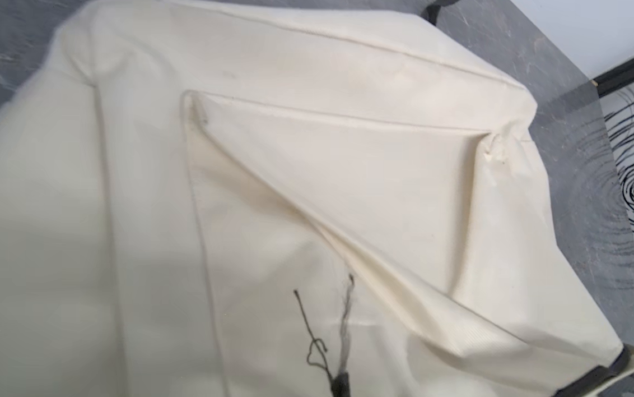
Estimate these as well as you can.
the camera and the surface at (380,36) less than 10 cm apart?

no

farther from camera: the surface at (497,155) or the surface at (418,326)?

the surface at (497,155)

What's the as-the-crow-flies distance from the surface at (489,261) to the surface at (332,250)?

11.9 cm

